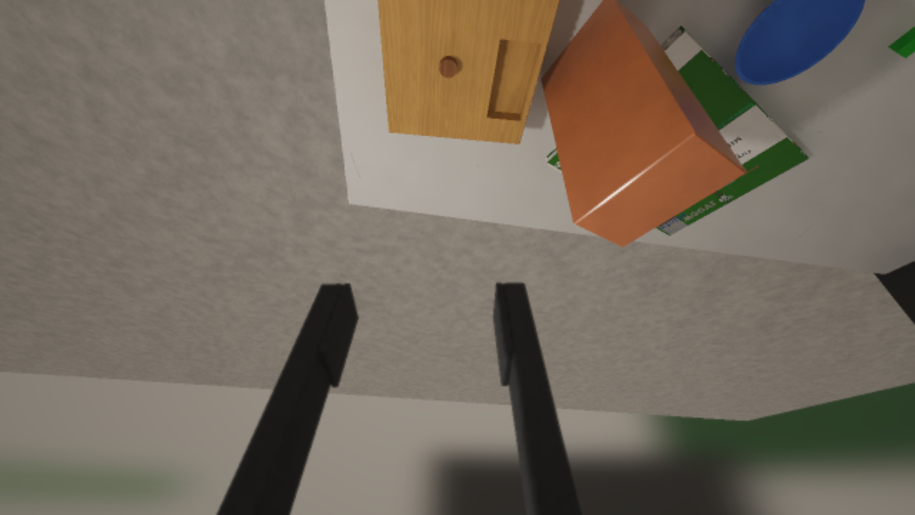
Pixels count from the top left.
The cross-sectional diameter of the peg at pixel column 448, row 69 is 1.5 centimeters.
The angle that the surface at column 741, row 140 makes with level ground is 0 deg.
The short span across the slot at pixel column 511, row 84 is 3.3 centimeters.
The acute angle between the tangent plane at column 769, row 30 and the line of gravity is 90 deg.
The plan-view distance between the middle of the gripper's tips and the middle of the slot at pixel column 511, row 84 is 7.9 centimeters.
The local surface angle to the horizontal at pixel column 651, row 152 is 90 deg.
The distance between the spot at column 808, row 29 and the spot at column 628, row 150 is 25.2 centimeters.
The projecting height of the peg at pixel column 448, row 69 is 0.7 centimeters.
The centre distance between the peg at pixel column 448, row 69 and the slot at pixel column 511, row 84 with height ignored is 5.7 centimeters.
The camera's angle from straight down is 55 deg.
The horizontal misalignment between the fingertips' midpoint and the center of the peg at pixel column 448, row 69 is 4.4 centimeters.
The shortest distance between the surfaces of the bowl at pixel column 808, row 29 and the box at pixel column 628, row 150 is 7.5 centimeters.
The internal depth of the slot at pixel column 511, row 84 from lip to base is 1.3 centimeters.
